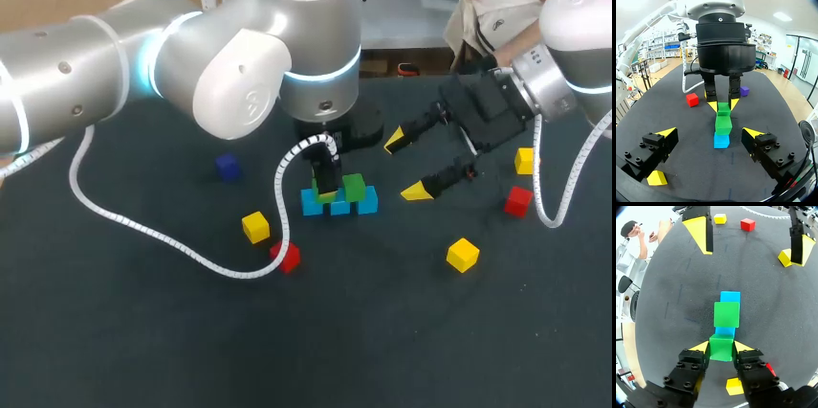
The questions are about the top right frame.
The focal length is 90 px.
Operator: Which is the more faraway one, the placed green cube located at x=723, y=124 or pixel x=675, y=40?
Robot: pixel x=675, y=40
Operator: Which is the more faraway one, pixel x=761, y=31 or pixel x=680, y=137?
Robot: pixel x=761, y=31
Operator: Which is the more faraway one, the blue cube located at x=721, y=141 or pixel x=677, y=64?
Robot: pixel x=677, y=64
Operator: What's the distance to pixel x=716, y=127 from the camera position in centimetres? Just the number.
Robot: 18.5
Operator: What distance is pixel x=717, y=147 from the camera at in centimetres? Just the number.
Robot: 18.0
